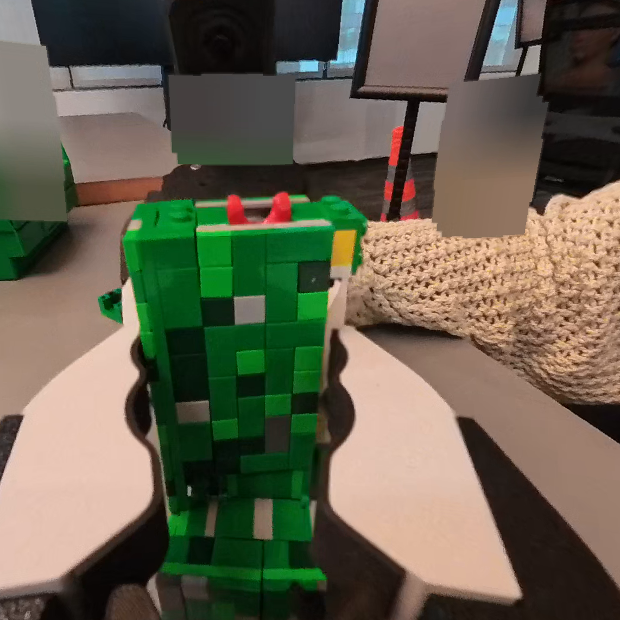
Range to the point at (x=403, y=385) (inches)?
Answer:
Approximately 4.1 inches.
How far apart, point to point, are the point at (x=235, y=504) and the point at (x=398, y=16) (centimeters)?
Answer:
Around 104.3 centimeters.
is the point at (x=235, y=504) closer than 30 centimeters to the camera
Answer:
yes
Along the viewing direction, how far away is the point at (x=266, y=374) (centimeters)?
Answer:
The depth is 12.1 centimeters.
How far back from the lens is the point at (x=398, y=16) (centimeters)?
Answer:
Its depth is about 96.0 centimeters.
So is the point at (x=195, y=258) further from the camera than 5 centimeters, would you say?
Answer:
yes
